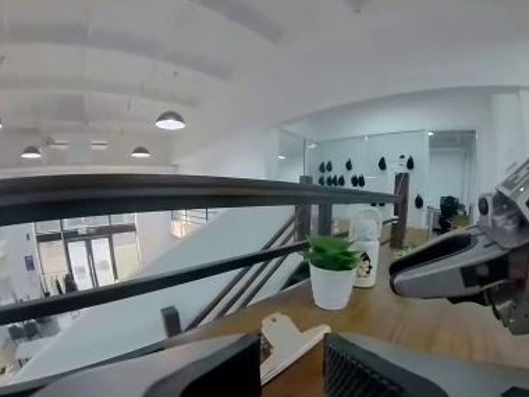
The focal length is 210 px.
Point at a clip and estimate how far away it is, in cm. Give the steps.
Pixel: (288, 339)
Edge pixels: (265, 317), (298, 359)
Span in pixels = sqrt((298 - 265)**2 + (359 - 317)**2) = 53 px
Physical span ~ 8.4 cm
Distance from the camera = focal length * physical span / span in pixels = 210 * 8.4 / 53 = 33.3 cm
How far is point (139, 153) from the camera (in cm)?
482.1
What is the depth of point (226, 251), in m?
2.305
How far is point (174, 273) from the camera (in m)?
0.459
